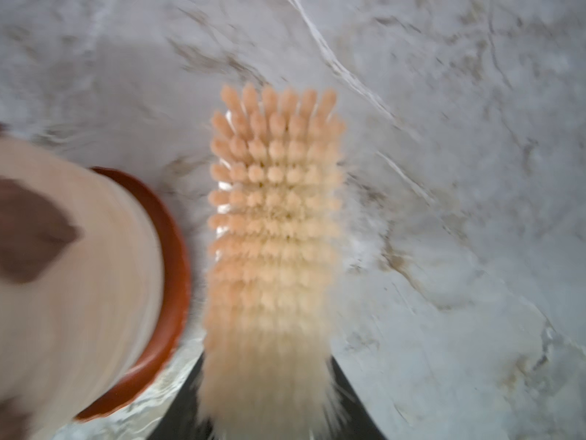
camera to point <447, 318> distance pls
232 millimetres
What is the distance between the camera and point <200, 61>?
264 millimetres
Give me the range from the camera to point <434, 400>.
224 millimetres
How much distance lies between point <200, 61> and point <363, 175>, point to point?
211 millimetres
